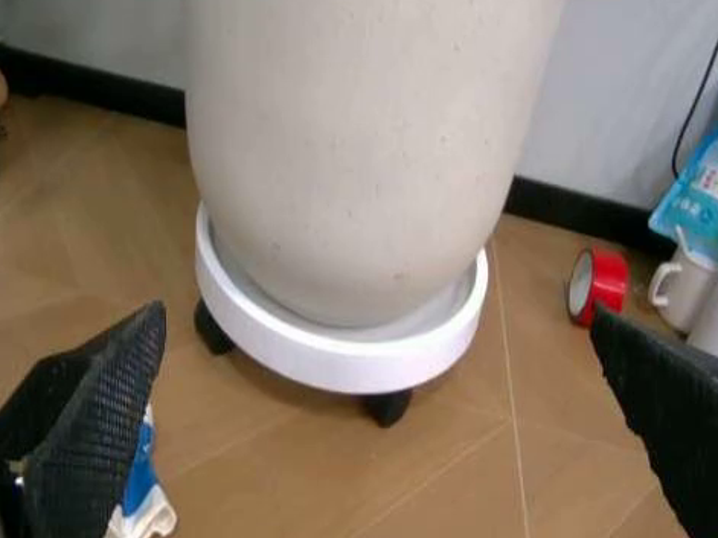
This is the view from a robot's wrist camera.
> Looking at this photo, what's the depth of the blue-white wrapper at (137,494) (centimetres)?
44.8 centimetres
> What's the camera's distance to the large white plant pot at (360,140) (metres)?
0.428 metres
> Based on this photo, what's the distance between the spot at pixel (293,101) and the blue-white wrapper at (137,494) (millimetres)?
311 millimetres
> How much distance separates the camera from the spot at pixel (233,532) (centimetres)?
48.7 centimetres
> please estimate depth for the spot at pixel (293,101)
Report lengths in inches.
16.6 inches
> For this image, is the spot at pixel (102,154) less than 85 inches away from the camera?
Yes
